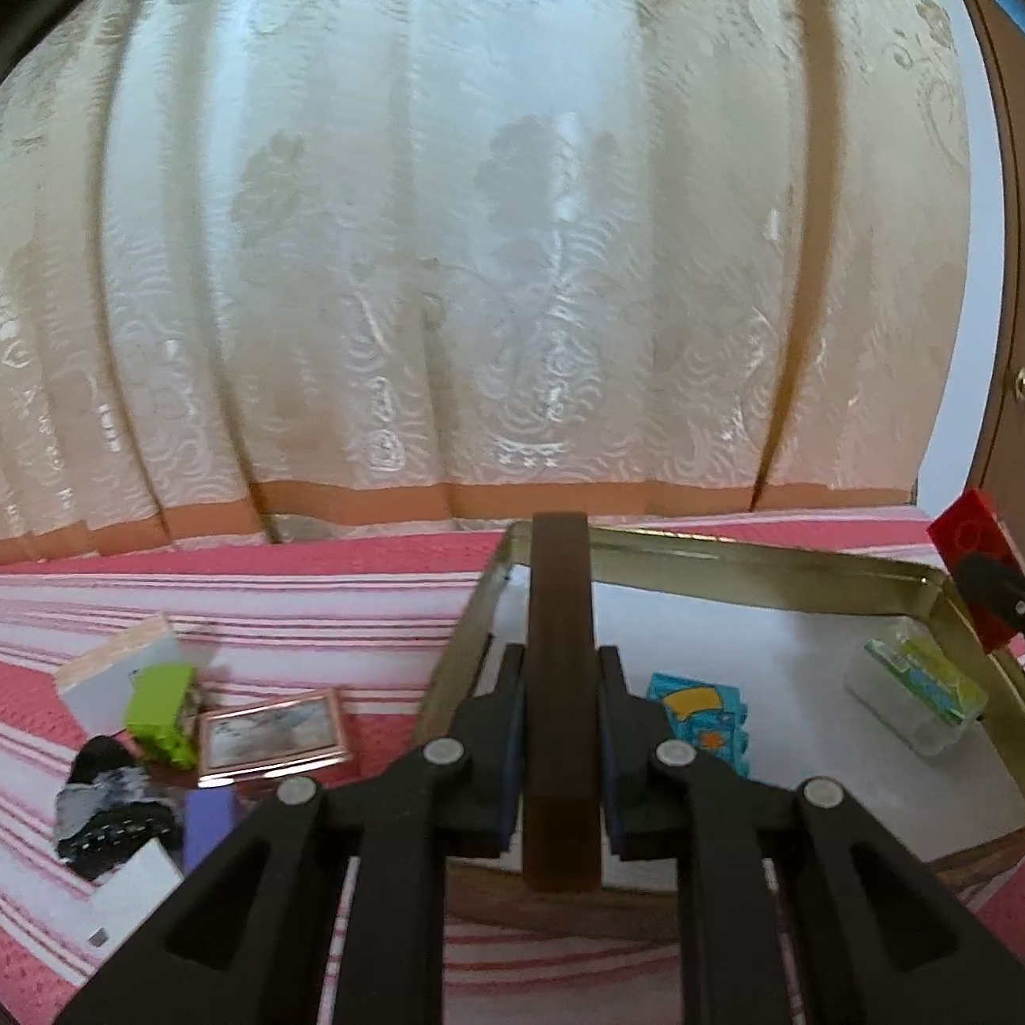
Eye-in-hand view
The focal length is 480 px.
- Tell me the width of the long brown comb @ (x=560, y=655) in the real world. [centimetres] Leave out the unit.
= 1.5
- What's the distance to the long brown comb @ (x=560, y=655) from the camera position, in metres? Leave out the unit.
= 0.108
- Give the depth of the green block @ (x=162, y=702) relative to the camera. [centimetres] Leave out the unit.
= 15.0
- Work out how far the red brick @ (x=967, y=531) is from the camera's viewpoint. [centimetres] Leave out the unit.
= 14.7
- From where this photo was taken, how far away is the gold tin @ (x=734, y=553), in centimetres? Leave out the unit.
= 27.1
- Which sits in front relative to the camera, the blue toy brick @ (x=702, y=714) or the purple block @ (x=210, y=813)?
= purple block
